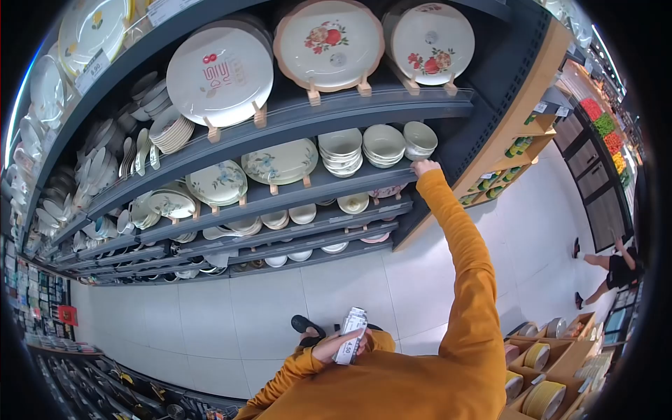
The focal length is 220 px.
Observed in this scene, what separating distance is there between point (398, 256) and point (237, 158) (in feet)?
4.386

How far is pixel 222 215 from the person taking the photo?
67.0cm

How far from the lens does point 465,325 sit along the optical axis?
0.235 m

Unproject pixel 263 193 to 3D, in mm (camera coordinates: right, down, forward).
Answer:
(-190, -68, 661)

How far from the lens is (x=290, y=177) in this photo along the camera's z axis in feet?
2.118

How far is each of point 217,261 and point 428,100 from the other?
4.212ft

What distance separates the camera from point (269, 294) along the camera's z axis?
1471mm

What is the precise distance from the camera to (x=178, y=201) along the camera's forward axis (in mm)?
634

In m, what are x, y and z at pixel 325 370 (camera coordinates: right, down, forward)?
(0.003, 0.335, 0.372)

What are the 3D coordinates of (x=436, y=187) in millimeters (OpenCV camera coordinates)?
(290, -70, 498)

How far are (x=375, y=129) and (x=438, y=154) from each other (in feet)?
0.753

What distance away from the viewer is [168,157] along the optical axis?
0.360m

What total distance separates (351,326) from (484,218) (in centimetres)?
184.9

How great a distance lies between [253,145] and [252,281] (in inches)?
51.57

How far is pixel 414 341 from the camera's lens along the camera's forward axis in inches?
49.98

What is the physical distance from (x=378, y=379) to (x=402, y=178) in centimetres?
62.4

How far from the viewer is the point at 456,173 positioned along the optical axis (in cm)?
54.9

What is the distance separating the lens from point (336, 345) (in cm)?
39.5
